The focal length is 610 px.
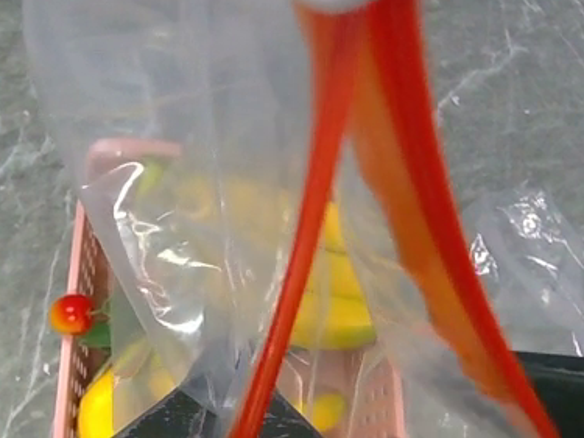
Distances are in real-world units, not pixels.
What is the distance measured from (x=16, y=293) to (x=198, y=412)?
1.261ft

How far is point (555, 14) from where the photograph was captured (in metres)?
0.695

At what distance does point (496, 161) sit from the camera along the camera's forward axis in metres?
0.590

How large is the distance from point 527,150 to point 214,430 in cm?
57.7

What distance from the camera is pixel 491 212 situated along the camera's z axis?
0.561 m

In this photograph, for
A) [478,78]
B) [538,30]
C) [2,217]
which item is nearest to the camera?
[2,217]

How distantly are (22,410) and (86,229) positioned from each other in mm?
135

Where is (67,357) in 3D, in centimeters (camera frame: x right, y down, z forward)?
(-13.0, 8.0, 34.2)

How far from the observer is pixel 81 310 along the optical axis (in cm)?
33.5

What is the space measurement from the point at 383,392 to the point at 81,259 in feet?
0.697

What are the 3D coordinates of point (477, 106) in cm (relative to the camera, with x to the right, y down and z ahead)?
(17.9, -10.7, 61.2)

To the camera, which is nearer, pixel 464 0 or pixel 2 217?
pixel 2 217

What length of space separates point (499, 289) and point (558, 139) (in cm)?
18.6

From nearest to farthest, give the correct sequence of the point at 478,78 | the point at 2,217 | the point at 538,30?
1. the point at 2,217
2. the point at 478,78
3. the point at 538,30

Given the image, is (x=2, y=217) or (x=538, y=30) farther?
(x=538, y=30)

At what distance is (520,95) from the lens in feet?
2.075

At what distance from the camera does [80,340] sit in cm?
35.1

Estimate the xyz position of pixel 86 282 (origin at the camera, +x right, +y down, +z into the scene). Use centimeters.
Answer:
(-13.2, 4.1, 38.4)

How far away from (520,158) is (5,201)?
46.1cm

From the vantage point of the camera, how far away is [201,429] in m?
0.088

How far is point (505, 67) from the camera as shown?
643 millimetres

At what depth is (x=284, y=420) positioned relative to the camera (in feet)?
0.302
